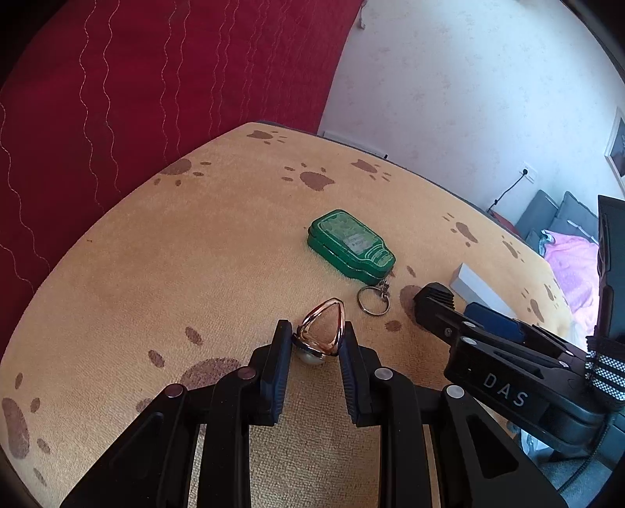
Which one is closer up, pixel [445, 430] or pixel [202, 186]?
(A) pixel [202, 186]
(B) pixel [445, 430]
(B)
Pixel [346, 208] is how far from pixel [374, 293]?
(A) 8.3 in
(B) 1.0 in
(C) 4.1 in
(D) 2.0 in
(C)
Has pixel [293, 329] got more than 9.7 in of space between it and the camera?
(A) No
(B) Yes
(A)
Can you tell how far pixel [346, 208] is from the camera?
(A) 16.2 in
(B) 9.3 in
(B)
